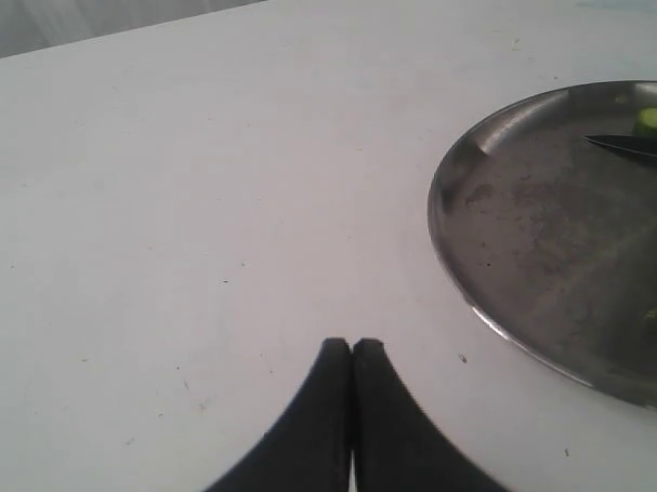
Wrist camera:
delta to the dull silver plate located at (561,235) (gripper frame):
12.3 cm right; 3.6 cm down; 18.9 cm forward.
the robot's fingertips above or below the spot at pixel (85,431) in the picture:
Above.
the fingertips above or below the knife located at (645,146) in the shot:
Below.
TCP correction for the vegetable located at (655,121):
20.4 cm right; 1.7 cm up.
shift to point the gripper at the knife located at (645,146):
19.2 cm right; 0.4 cm up.
